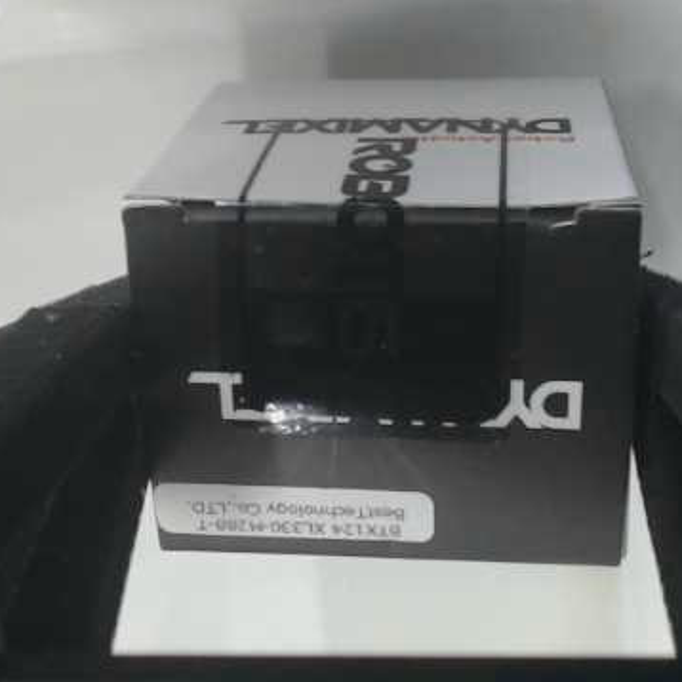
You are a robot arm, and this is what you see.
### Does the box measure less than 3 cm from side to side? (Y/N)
N

